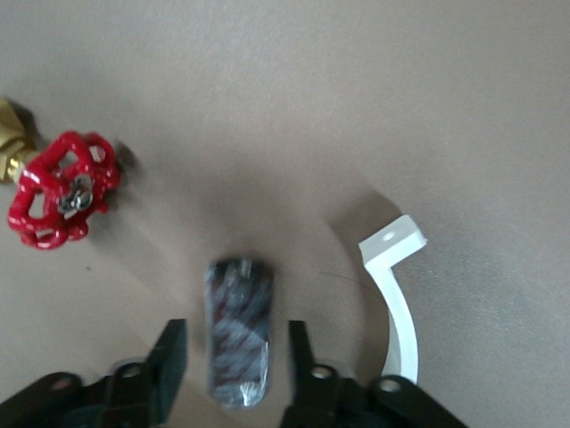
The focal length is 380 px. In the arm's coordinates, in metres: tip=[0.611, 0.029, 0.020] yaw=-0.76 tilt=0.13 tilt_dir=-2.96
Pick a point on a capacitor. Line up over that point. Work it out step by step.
Capacitor: pixel (238, 329)
Spot straight below the gripper: (236, 348)
Error right in the picture ≈ 0.001 m
Error up in the picture ≈ 0.009 m
Picture right, in the arm's axes = (cos(yaw), sin(yaw)) = (cos(-0.76), sin(-0.76)) = (0.725, -0.689)
Picture up, in the arm's axes = (-sin(yaw), cos(yaw)) = (0.689, 0.725)
Move = error right · picture right + error up · picture up = 0.001 · (0.725, -0.689) + 0.009 · (0.689, 0.725) = (0.007, 0.006) m
New position = tip + move = (0.611, 0.029) + (0.007, 0.006) = (0.618, 0.035) m
Distance to move = √(0.007² + 0.006²) = 0.009 m
Lined up to begin with (within 0.02 m)? 0.009 < 0.02, so yes
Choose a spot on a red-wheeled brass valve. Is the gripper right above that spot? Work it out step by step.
Red-wheeled brass valve: pixel (65, 189)
Spot straight below the gripper: (236, 348)
Error right in the picture ≈ -0.060 m
Error up in the picture ≈ 0.074 m
Picture right, in the arm's axes = (cos(yaw), sin(yaw)) = (cos(-0.76), sin(-0.76)) = (0.725, -0.689)
Picture up, in the arm's axes = (-sin(yaw), cos(yaw)) = (0.689, 0.725)
Move = error right · picture right + error up · picture up = -0.060 · (0.725, -0.689) + 0.074 · (0.689, 0.725) = (0.007, 0.095) m
New position = tip + move = (0.611, 0.029) + (0.007, 0.095) = (0.618, 0.124) m
Distance to move = √(0.007² + 0.095²) = 0.095 m
Lined up (within 0.02 m)? 0.095 ≥ 0.02, so no
